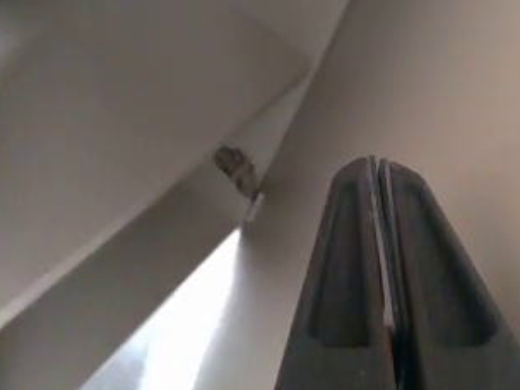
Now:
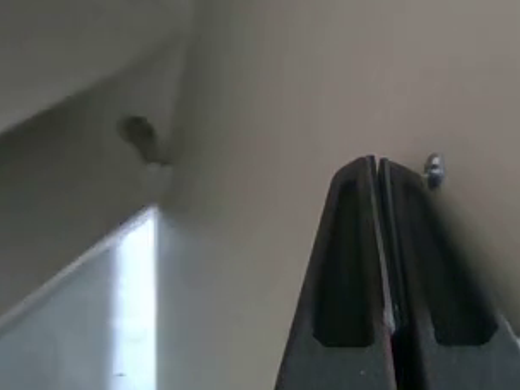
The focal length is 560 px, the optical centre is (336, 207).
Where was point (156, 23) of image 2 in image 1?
[271, 49]
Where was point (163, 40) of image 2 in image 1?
[281, 66]
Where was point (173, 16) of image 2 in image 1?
[286, 41]
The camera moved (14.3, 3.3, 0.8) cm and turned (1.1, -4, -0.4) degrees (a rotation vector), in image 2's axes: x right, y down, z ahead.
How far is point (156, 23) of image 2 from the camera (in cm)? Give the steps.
Same point in image 1: (271, 49)
Lens distortion: small
Corrected for the turn = (271, 49) rotated by (-1.1, 4, 0.4) degrees = (312, 61)
Shift in x = 312 - 156 = 156 px
Pixels from centre = 312 - 336 = -24 px
Depth = (focal length × move right - pixels from centre × move ahead) / shift = (560 × 14.3 - (-24) × 0.8) / 156 = (8008 - (-19.2)) / 156 = 8027.2 / 156 = 51.5 cm
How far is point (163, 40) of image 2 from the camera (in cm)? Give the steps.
Same point in image 1: (281, 66)
Lens distortion: small
Corrected for the turn = (281, 66) rotated by (-1.1, 4, 0.4) degrees = (321, 78)
Shift in x = 321 - 163 = 158 px
Pixels from centre = 321 - 336 = -15 px
Depth = (focal length × move right - pixels from centre × move ahead) / shift = (560 × 14.3 - (-15) × 0.8) / 158 = (8008 - (-12)) / 158 = 8020 / 158 = 50.8 cm
